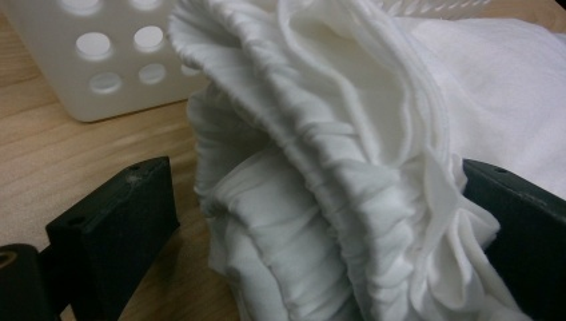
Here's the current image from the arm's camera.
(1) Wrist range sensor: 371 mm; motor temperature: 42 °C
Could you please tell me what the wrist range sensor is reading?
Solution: The wrist range sensor is reading 371 mm.
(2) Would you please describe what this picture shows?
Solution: A bunched-up white fabric item with gathered edges sits between two dark gripper fingers above a wooden surface, with a white perforated plastic container behind it.
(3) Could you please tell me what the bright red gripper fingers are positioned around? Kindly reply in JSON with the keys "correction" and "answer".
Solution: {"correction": "The gripper fingers are black, not bright red.", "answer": "They are on either side of a bunched-up piece of fabric."}
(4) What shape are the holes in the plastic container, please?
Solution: The holes are round, looking like ovals from this angle.
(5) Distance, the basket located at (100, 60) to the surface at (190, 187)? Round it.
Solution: 5 centimetres
